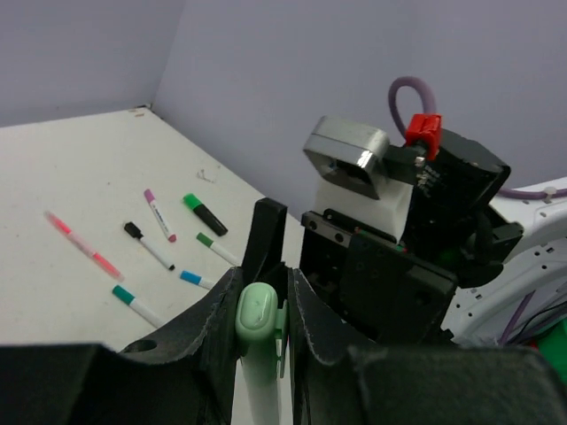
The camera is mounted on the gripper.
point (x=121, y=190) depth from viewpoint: 23.7in
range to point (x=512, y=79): 24.2in
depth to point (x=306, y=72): 29.2in
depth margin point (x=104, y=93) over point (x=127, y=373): 27.9in
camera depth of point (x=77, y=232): 19.5in
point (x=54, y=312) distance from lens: 15.7in
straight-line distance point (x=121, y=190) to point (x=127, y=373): 24.8in
